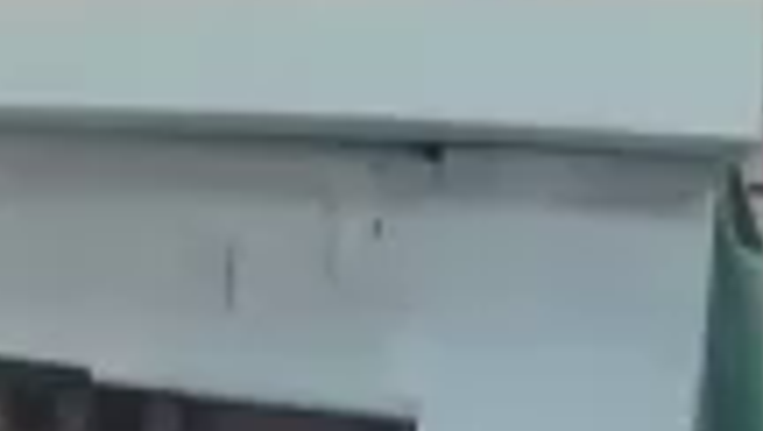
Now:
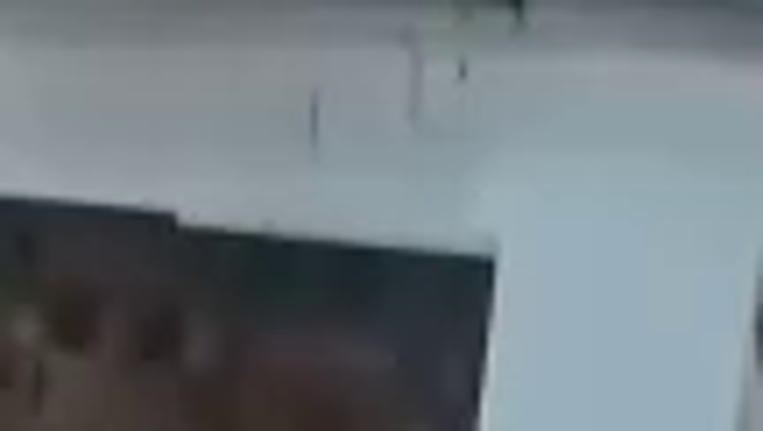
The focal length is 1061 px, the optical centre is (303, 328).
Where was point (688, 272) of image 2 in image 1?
[615, 412]
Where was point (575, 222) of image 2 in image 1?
[496, 374]
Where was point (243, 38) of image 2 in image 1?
[156, 190]
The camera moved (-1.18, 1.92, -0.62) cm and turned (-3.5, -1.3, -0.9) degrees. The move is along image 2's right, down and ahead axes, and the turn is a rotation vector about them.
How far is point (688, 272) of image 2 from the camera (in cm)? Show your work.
In image 1: (615, 412)
Lens distortion: too large to triangulate
Depth by eye ≈ 19.3 cm
